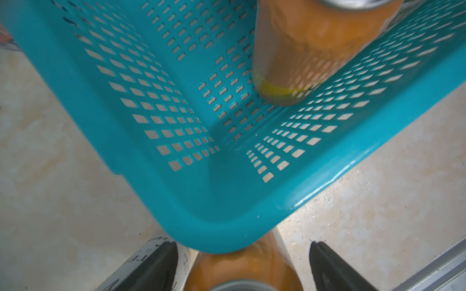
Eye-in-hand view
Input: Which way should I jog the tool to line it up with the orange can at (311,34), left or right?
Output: right
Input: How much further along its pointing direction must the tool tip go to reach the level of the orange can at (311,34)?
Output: about 2.0 centimeters
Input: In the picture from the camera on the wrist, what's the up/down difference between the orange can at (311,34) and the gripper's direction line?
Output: 9.9 centimeters up
